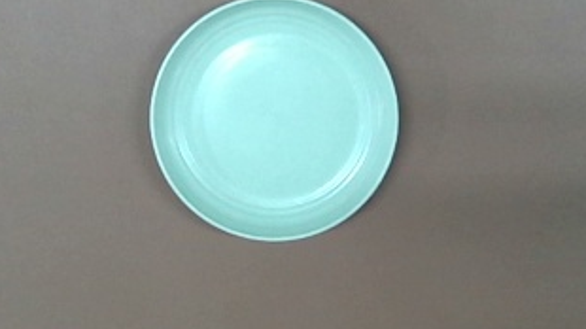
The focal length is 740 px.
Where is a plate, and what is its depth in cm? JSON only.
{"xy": [273, 106], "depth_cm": 60.9}
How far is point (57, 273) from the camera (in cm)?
63.8
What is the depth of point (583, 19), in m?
0.597
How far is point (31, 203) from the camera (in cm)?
63.1
